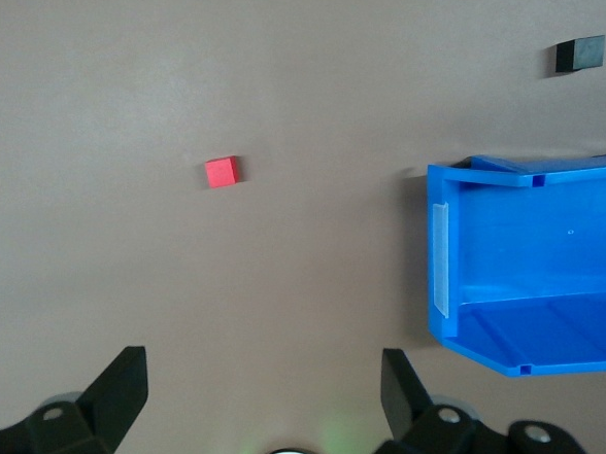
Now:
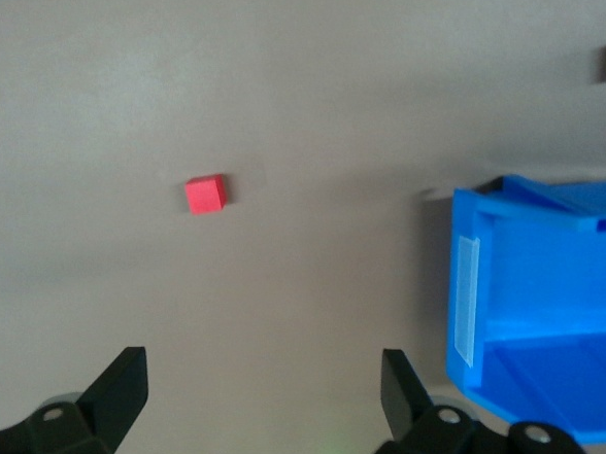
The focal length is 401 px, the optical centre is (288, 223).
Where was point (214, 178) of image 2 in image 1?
[229, 159]
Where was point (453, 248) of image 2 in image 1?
[430, 216]
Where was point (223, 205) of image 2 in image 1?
[236, 182]
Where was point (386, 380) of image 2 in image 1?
on the gripper
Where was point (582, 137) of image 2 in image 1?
[535, 122]
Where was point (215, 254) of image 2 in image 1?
[229, 225]
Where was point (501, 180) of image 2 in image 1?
[470, 159]
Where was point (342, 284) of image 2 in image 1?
[337, 252]
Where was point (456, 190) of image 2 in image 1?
[429, 166]
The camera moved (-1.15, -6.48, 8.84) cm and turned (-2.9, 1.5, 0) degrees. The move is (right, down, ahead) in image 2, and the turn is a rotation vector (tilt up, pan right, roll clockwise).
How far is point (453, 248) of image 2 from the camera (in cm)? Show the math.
In image 1: (430, 216)
Lens distortion: small
Without the rotation = (430, 216) rotated by (2.9, -1.5, 0) degrees = (419, 196)
Parallax in y = 196 − 248 = -52 px
Pixels from centre = 196 − 223 = -27 px
Depth = (focal length × move down − pixels from centre × move ahead) ÷ parallax = (401 × (-6.48) − (-27) × 8.84) ÷ (-52) = (-2598.48 − (-238.68)) ÷ (-52) = -2359.8 ÷ (-52) = 45.4 cm
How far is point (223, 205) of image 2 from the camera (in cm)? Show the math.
In image 1: (236, 182)
Lens distortion: small
Without the rotation = (236, 182) rotated by (2.9, -1.5, 0) degrees = (225, 161)
Parallax in y = 161 − 205 = -44 px
Pixels from centre = 161 − 223 = -62 px
Depth = (focal length × move down − pixels from centre × move ahead) ÷ parallax = (401 × (-6.48) − (-62) × 8.84) ÷ (-44) = (-2598.48 − (-548.08)) ÷ (-44) = -2050.4 ÷ (-44) = 46.6 cm
